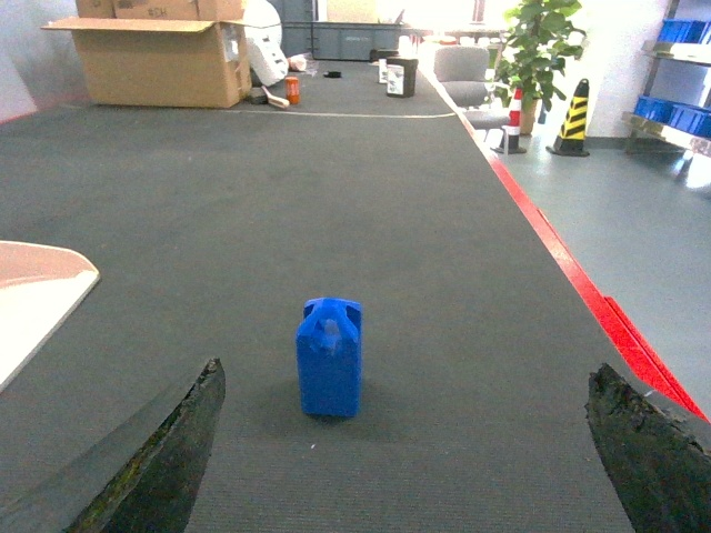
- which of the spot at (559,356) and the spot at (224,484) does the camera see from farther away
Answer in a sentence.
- That would be the spot at (559,356).
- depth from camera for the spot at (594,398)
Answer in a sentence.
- The depth is 97 millimetres.
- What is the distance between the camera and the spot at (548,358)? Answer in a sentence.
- The spot at (548,358) sits about 420 millimetres away.
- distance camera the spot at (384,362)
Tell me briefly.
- Depth: 409 millimetres.
